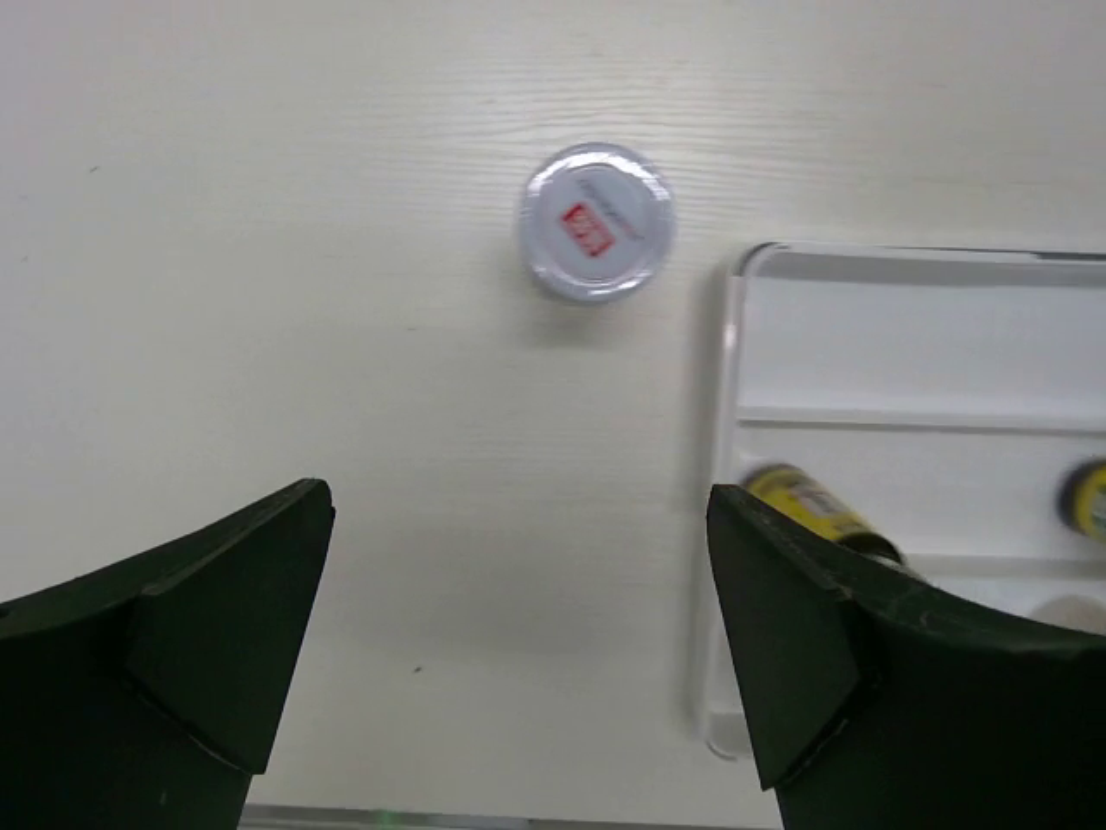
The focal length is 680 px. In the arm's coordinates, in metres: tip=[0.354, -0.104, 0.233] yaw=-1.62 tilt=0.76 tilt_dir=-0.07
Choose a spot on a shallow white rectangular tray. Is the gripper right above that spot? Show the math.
Shallow white rectangular tray: at (930, 381)
Going straight down, the gripper lands at: (526, 401)
Offset right in the image ≈ 0.216 m
Offset up in the image ≈ 0.012 m
Image right, in the arm's axes = (cos(yaw), sin(yaw)) = (cos(-1.62), sin(-1.62)) = (-0.049, -0.999)
Image up, in the arm's axes = (-sin(yaw), cos(yaw)) = (0.999, -0.049)
Move = offset right × image right + offset up × image up = 0.216 × (-0.049, -0.999) + 0.012 × (0.999, -0.049) = (0.001, -0.216) m
Target = tip + move = (0.354, -0.104) + (0.001, -0.216) = (0.355, -0.320) m
Length of the move = √(0.001² + (-0.216)²) = 0.216 m
Lined up (within 0.02 m)? 0.216 ≥ 0.02, so no
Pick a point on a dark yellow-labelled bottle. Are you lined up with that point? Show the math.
Dark yellow-labelled bottle: at (1080, 505)
Going straight down, the gripper lands at: (526, 401)
Offset right in the image ≈ 0.291 m
Offset up in the image ≈ -0.053 m
Image right, in the arm's axes = (cos(yaw), sin(yaw)) = (cos(-1.62), sin(-1.62)) = (-0.049, -0.999)
Image up, in the arm's axes = (-sin(yaw), cos(yaw)) = (0.999, -0.049)
Move = offset right × image right + offset up × image up = 0.291 × (-0.049, -0.999) + (-0.053) × (0.999, -0.049) = (-0.067, -0.288) m
Target = tip + move = (0.354, -0.104) + (-0.067, -0.288) = (0.287, -0.392) m
Length of the move = √((-0.067)² + (-0.288)²) = 0.296 m
Lined up (within 0.02 m)? 0.296 ≥ 0.02, so no
